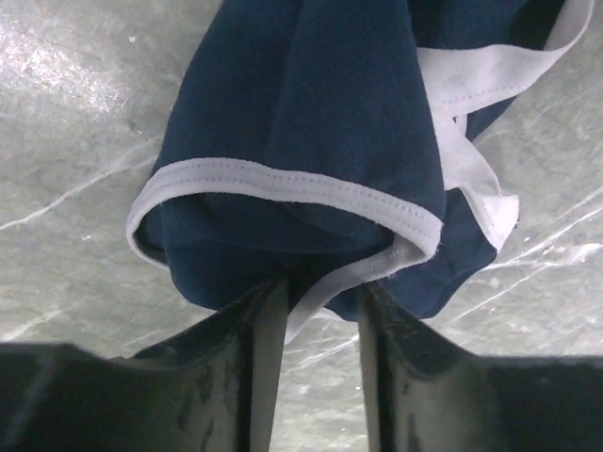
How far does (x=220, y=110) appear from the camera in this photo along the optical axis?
0.094 metres

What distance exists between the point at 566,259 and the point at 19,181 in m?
0.246

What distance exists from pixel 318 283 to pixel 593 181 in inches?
5.82

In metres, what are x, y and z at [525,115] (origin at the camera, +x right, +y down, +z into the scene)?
(0.088, -0.043, 0.152)

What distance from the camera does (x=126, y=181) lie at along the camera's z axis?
13.5cm

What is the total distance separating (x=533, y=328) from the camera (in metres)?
0.244

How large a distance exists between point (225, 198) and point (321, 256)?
0.034 metres

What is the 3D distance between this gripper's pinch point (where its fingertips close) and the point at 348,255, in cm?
2.9

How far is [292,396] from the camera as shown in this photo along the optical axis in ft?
0.740

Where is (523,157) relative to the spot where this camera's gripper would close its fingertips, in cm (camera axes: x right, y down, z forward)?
(8.6, -4.7, 1.4)

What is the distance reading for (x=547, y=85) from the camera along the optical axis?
14.6cm

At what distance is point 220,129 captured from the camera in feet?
0.308

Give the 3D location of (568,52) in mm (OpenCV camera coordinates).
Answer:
(98, -64, 140)

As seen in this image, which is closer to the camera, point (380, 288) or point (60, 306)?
point (380, 288)

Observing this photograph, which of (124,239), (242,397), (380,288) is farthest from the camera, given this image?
(124,239)

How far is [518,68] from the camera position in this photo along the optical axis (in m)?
0.084

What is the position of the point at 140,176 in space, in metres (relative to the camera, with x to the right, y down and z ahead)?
(-0.051, -0.016, 0.135)

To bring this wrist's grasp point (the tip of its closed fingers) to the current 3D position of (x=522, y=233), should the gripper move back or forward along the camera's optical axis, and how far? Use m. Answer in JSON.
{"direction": "forward", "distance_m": 0.041}

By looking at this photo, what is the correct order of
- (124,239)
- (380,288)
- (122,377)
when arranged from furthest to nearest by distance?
(124,239), (380,288), (122,377)

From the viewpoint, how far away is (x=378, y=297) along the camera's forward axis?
110 mm

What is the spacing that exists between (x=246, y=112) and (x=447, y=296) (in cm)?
10.8

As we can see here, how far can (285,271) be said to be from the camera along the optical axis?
0.127 metres

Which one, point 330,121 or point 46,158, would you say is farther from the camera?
point 46,158

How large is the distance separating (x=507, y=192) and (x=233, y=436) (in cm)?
15.4

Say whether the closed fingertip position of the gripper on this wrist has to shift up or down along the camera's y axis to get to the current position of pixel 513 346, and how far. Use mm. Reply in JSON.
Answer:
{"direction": "down", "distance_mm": 59}

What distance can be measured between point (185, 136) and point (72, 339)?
11.6cm
